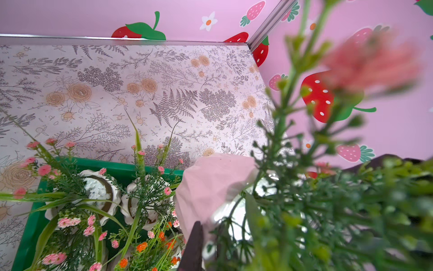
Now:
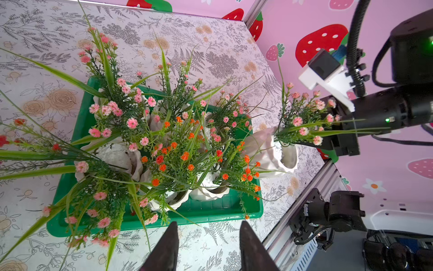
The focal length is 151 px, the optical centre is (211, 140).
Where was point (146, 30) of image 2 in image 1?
[131, 70]
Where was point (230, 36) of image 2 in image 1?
[230, 66]
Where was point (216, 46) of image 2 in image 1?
[212, 81]
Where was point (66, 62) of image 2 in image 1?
[29, 126]
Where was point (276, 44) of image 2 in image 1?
[280, 75]
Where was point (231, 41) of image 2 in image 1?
[230, 73]
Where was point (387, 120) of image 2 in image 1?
moved
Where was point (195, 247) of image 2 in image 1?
out of view
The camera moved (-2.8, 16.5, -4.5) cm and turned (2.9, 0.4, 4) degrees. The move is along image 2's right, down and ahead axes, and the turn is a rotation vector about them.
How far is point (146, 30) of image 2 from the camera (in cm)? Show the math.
Same point in image 1: (131, 70)
Lens distortion: small, but non-square pixels can throw off triangulation
Estimated depth: about 43.5 cm
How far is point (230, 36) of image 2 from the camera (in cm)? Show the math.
Same point in image 1: (230, 66)
Lens distortion: small, but non-square pixels can throw off triangulation
Estimated depth: about 60.8 cm
